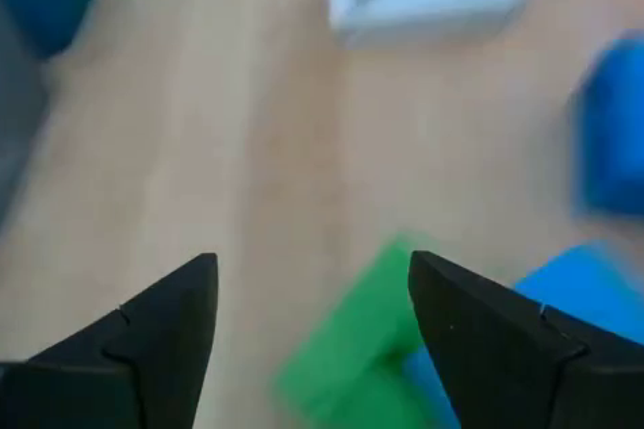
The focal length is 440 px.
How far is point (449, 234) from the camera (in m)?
0.171
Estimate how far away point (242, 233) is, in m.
0.187
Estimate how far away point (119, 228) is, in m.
0.199
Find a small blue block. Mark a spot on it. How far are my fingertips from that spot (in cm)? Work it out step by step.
Where the fingertips would meet: pixel (310, 266), depth ≈ 11.0 cm
Small blue block: pixel (640, 92), depth ≈ 15.3 cm
Ahead = object depth − fingertip depth = 15.3 − 11.0 = 4.3 cm
Right of the fingertips ≈ 12.1 cm
Down from the fingertips ≈ -5.3 cm
Distance = √(ahead² + right² + down²) = √(4.3² + 12.1² + (-5.3)²) = 13.9 cm
